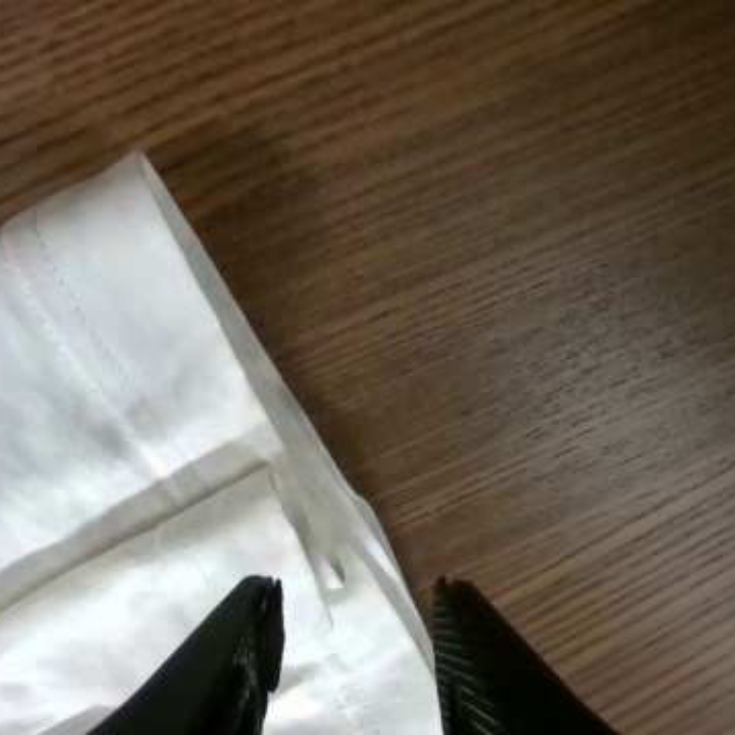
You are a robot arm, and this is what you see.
sideways move needed to align with the white cloth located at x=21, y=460? Give it in mm. No need to be exact. Answer in JSON. Positive means right.
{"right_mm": -70}
Along the line the hand is pointing, how far ahead of the fingertips does the white cloth lie? Give it in mm. No need to be exact. Answer in JSON.
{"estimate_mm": 44}
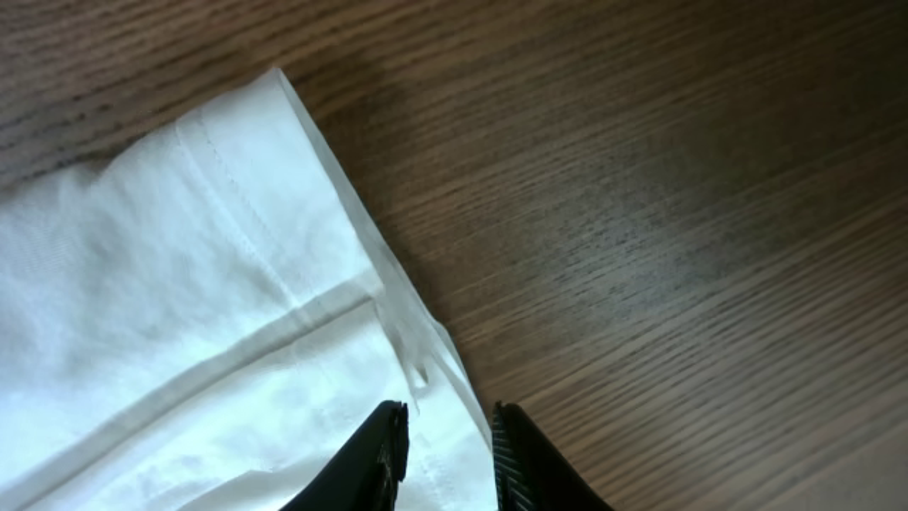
sideways move needed to align with the white cloth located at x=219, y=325? Give it in mm. No need to be exact. Answer in JSON. Use signs: + is right.
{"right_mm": -65}
Along the line the hand is pointing, how far ahead of the fingertips does the white cloth lie? Give it in mm. No need to be exact. Answer in JSON.
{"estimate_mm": 37}
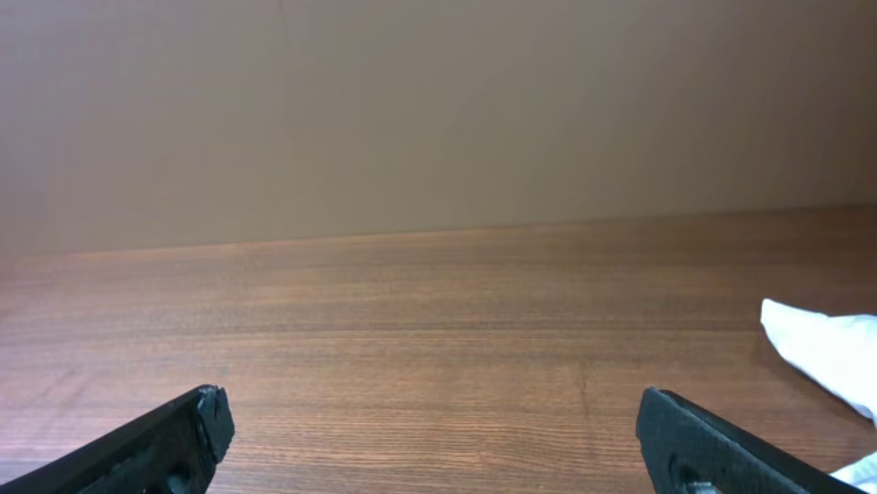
sideways move needed to align with the white cloth located at x=824, y=343? Give it in mm. No need to be exact. Answer in JSON. Use signs: + is right.
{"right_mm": 277}
Along the line the hand is pointing, how far ahead of the fingertips does the white cloth located at x=824, y=343 lie? Give it in mm. No need to be exact. Answer in JSON.
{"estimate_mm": 187}
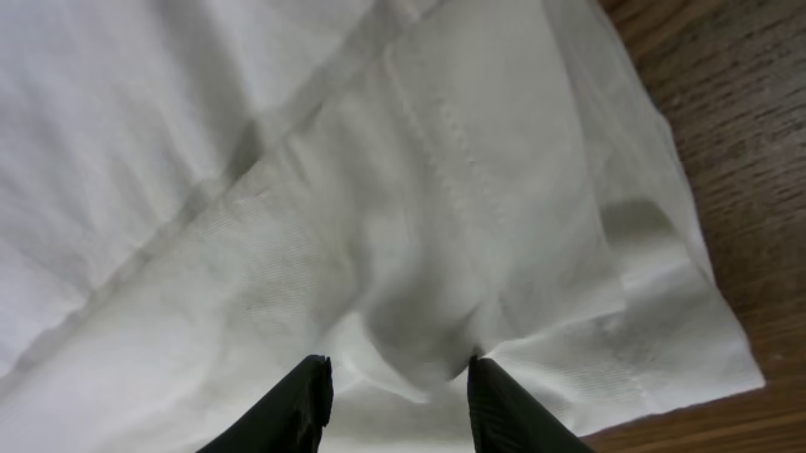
sideways move needed to align with the white cloth located at x=455, y=215? Give it in mm. No need to be exact. Answer in JSON. Use signs: + is right.
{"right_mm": 13}
Along the line the hand is pointing, how far ahead of the fingertips does the white cloth located at x=455, y=215 lie? Give it in mm. No need to be exact. Answer in JSON.
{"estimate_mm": 18}
